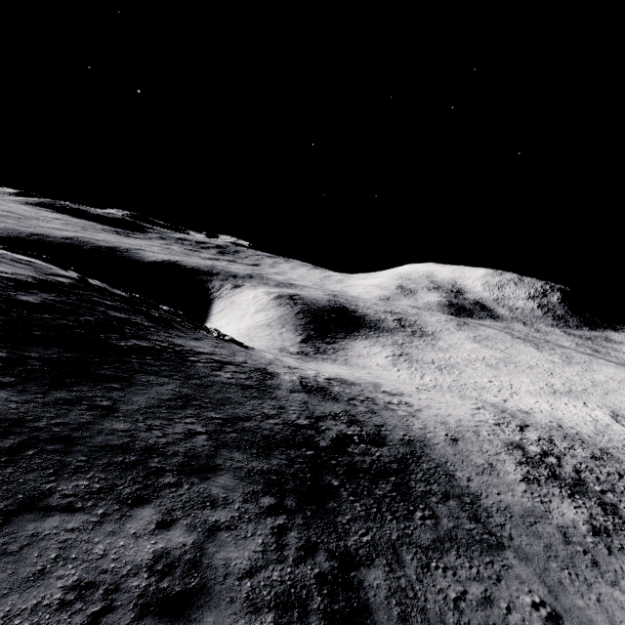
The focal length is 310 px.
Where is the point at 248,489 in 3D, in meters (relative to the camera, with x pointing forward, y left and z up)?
(10.51, 2.15, -5.96)

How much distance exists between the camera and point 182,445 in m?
11.2

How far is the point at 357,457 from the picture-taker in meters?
15.7

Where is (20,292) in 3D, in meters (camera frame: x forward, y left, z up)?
(17.31, 16.20, 1.11)

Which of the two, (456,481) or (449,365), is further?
(449,365)

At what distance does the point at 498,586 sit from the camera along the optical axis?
10570 millimetres

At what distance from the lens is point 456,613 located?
892 cm

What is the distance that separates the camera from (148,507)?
328 inches

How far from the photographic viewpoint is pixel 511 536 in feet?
45.1

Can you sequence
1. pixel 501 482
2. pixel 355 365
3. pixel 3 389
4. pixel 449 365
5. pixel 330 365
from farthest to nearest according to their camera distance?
pixel 449 365, pixel 355 365, pixel 330 365, pixel 501 482, pixel 3 389

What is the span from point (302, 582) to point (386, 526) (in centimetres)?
469

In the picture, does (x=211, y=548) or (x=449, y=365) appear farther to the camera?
(x=449, y=365)

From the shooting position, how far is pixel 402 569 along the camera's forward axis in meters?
9.80

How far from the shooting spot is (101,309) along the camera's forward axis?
20.3 meters

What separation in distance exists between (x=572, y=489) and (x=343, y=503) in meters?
17.6

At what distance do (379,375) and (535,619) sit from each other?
45.6 meters

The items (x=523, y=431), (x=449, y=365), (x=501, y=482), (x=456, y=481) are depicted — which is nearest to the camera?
(x=456, y=481)

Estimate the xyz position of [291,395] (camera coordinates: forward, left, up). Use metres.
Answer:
(20.08, 1.35, -5.36)

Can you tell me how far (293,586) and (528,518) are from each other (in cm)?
1403

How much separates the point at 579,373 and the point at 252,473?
77029 millimetres

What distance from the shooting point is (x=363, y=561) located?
376 inches

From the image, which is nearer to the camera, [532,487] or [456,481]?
[456,481]

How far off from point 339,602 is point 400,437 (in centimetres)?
1293
